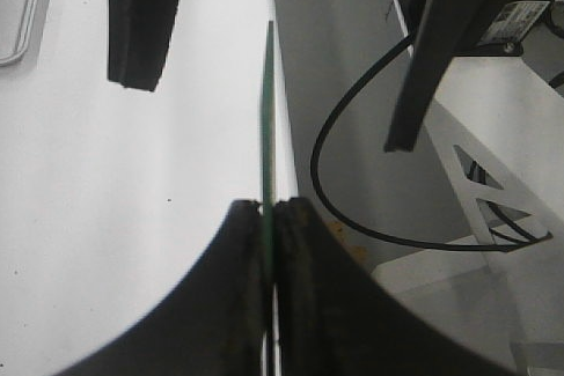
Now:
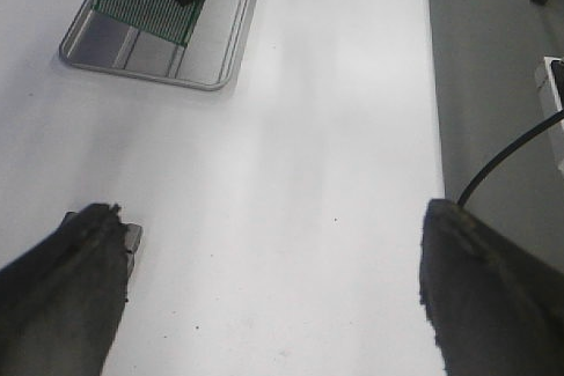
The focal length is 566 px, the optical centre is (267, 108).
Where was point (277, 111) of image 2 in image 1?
[92, 80]
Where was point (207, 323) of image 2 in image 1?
[14, 358]
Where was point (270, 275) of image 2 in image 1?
[92, 283]
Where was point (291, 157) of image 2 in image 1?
[112, 134]
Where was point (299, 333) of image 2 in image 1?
hidden
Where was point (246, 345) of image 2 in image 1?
hidden
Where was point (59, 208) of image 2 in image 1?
out of view
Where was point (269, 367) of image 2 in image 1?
out of view
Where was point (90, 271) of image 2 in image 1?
on the gripper
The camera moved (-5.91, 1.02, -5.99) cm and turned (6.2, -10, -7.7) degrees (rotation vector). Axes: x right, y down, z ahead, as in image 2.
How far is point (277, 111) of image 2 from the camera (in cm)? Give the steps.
Same point in image 1: (92, 80)
Lens distortion: small
Without the rotation = (92, 80) rotated by (-6.2, 10, 7.7) degrees = (197, 125)
Shift in x = 197 - 277 = -80 px
Pixels from centre = 197 - 267 = -70 px
Depth = (focal length · move right - pixels from centre · move ahead) / shift = (566 · (-5.91) - (-70) · (-5.99)) / (-80) = (-3345.06 - 419.3) / (-80) = -3764.36 / (-80) = 47.1 cm
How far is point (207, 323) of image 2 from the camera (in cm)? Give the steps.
Same point in image 1: (14, 358)
Lens distortion: small
Without the rotation = (14, 358) rotated by (-6.2, 10, 7.7) degrees = (81, 385)
Shift in x = 81 - 207 = -126 px
Pixels from centre = 81 - 267 = -186 px
Depth = (focal length · move right - pixels from centre · move ahead) / shift = (566 · (-5.91) - (-186) · (-5.99)) / (-126) = (-3345.06 - 1114.14) / (-126) = -4459.2 / (-126) = 35.4 cm
